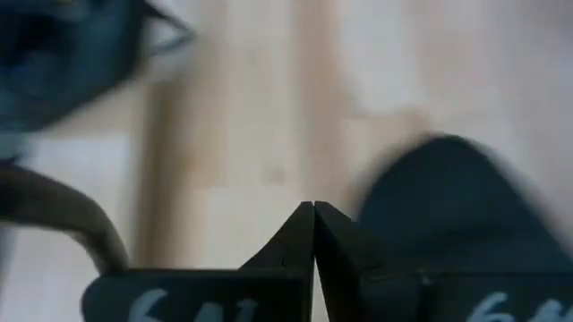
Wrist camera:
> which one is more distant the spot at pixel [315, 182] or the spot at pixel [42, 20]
the spot at pixel [42, 20]
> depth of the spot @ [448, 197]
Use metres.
around 0.142 m
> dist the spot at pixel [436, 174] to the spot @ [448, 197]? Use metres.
around 0.012 m
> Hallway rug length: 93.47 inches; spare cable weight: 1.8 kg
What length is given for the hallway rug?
93.47 inches
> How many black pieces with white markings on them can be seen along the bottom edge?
There are two black pieces with white markings.
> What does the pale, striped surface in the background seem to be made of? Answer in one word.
Wood
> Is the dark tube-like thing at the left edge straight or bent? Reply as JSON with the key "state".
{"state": "bent"}
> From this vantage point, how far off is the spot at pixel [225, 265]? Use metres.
around 0.204 m
